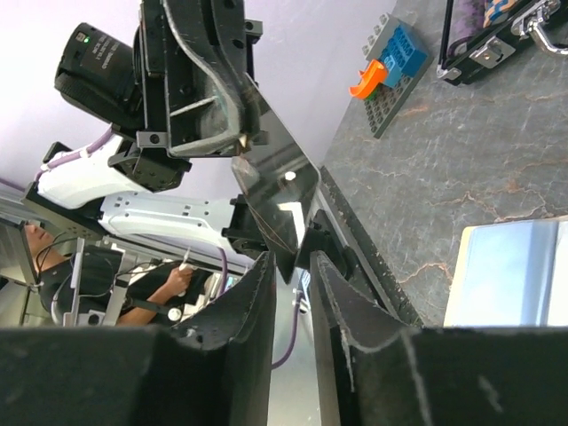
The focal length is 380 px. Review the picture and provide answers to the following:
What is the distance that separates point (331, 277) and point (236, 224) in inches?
16.40

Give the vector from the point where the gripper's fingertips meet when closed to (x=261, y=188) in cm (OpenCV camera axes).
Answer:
(-1.4, -2.9, 2.8)

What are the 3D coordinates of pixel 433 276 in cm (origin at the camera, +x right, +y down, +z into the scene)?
(13.3, 5.7, 33.6)

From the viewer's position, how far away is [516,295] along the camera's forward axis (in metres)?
0.24

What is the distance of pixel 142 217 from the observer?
538 mm

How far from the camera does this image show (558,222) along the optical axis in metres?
0.23

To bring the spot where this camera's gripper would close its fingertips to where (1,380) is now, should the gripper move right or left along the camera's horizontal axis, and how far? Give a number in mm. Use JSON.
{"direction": "left", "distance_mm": 27}

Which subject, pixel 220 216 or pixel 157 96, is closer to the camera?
pixel 157 96

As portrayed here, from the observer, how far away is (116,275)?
88.4cm

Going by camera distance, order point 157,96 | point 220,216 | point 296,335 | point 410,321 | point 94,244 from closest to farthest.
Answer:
point 157,96 → point 410,321 → point 220,216 → point 296,335 → point 94,244

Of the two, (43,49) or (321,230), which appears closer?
(321,230)

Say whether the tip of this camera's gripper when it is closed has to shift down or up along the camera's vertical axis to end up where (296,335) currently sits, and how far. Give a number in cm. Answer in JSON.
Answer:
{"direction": "down", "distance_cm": 16.8}

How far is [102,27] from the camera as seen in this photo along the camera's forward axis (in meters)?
0.68

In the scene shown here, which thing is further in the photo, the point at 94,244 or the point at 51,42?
the point at 94,244

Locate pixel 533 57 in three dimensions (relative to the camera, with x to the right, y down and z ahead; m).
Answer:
(0.205, -0.128, 0.305)

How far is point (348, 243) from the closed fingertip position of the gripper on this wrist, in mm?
391

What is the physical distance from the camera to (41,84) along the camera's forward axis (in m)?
0.71

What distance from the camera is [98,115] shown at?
321 millimetres

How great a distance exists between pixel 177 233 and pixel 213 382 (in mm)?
528

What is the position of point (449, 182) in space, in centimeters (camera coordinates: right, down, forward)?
(15.8, -2.9, 35.9)

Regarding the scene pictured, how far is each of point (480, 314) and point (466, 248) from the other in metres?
0.06

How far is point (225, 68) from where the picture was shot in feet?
0.66

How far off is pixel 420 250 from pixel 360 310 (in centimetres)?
30.4

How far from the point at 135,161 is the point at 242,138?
222 mm

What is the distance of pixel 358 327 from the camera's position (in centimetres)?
7.5

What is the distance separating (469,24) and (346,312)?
34.8cm

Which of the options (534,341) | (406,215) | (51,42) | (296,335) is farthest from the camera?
(51,42)
